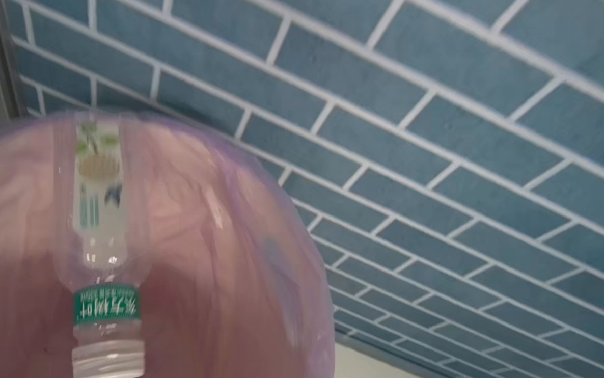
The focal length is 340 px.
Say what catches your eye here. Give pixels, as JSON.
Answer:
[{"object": "green neck band", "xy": [107, 304]}]

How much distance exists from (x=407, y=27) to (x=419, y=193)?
154mm

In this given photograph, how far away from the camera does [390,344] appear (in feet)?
2.035

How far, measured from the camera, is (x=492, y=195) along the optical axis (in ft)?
1.229

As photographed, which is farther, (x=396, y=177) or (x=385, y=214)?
(x=385, y=214)

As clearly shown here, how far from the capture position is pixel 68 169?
23.8cm

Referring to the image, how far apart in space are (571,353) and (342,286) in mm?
313

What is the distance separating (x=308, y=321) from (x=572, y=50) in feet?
0.781

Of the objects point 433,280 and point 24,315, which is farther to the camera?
point 433,280

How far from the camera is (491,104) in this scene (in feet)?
1.035

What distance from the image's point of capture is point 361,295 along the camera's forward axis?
522 mm

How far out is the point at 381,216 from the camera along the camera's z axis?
408mm

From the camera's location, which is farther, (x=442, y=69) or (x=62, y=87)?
(x=62, y=87)

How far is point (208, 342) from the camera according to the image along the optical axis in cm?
34.4

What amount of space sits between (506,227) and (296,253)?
25.9 cm

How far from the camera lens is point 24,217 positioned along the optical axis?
232 millimetres

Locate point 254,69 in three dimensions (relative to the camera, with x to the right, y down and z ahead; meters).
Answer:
(-0.044, -0.093, 0.304)

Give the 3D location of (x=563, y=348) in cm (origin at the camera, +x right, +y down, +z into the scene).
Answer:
(34.1, 20.6, 54.2)
